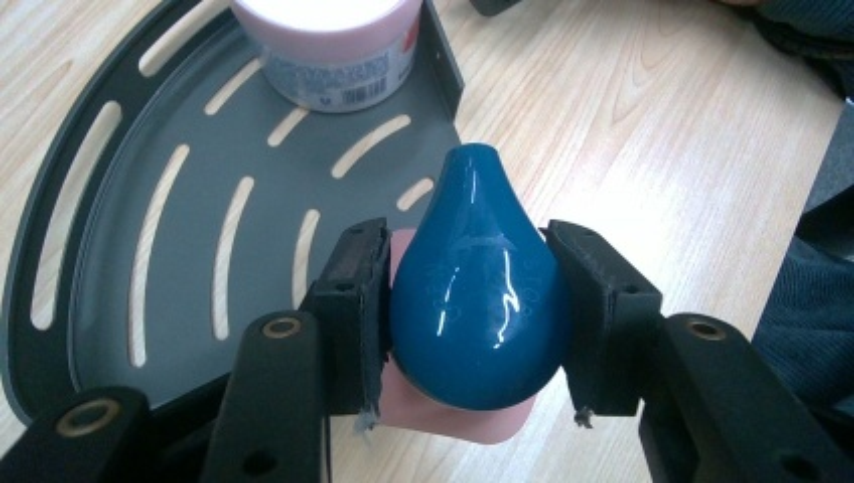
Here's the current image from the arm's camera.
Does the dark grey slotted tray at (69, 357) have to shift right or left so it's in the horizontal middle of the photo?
right
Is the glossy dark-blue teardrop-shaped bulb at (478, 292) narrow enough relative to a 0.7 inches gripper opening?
No.
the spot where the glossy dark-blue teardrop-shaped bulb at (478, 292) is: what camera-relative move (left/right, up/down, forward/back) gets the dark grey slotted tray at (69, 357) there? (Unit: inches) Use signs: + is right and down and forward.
7, -2, -5
